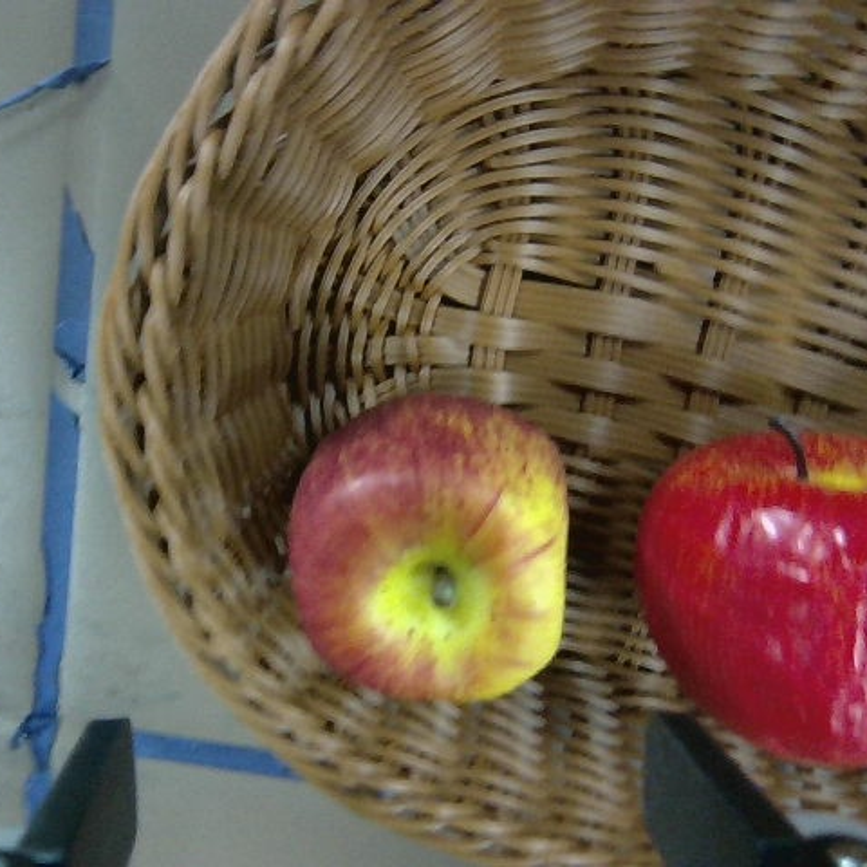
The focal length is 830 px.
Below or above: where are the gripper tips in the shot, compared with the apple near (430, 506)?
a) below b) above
a)

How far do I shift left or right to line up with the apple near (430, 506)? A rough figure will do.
1cm to the right

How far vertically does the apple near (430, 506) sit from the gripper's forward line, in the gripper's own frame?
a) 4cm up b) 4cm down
a)

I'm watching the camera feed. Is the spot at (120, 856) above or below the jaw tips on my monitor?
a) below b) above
a)

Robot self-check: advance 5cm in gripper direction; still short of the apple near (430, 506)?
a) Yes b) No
b)

